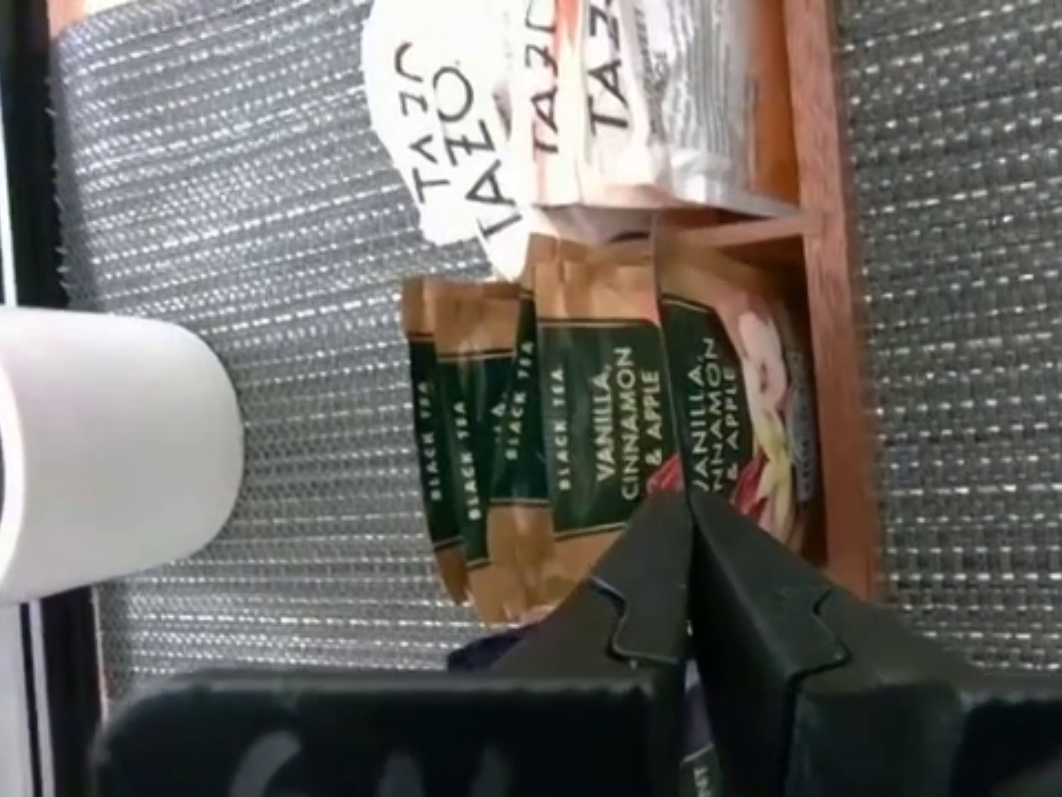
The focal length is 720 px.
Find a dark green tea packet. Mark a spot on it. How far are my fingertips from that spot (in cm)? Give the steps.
Where the fingertips would meet: at (698, 530), depth ≈ 11.0 cm
Dark green tea packet: at (476, 306), depth ≈ 14.7 cm
Ahead = object depth − fingertip depth = 14.7 − 11.0 = 3.7 cm
Right of the fingertips ≈ -4.2 cm
Down from the fingertips ≈ -3.9 cm
Total distance = √(ahead² + right² + down²) = √(3.7² + (-4.2)² + (-3.9)²) = 6.8 cm
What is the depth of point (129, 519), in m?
0.22
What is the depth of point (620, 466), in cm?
14.6
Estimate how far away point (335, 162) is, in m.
0.24
